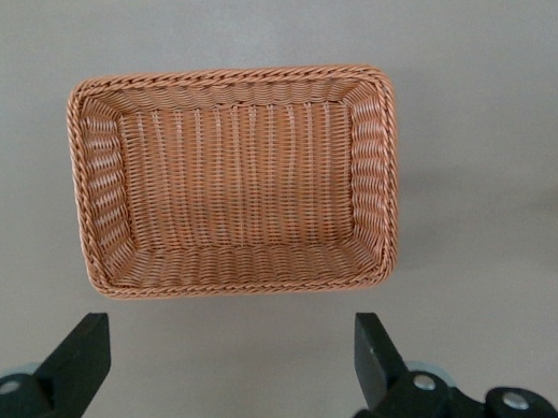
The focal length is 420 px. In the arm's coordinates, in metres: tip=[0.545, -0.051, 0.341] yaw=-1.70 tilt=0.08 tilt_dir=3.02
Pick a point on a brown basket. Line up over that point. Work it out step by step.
Brown basket: pixel (235, 181)
Where the gripper would land: (250, 169)
Gap right in the picture ≈ -0.017 m
Gap up in the picture ≈ -0.013 m
Picture right, in the arm's axes = (cos(yaw), sin(yaw)) = (cos(-1.70), sin(-1.70)) = (-0.129, -0.992)
Picture up, in the arm's axes = (-sin(yaw), cos(yaw)) = (0.992, -0.129)
Move = gap right · picture right + gap up · picture up = -0.017 · (-0.129, -0.992) + (-0.013) · (0.992, -0.129) = (-0.011, 0.019) m
Goal = tip + move = (0.545, -0.051) + (-0.011, 0.019) = (0.534, -0.032) m
Length of the move = √((-0.011)² + 0.019²) = 0.022 m
Lined up to begin with (within 0.02 m)? 0.022 ≥ 0.02, so no
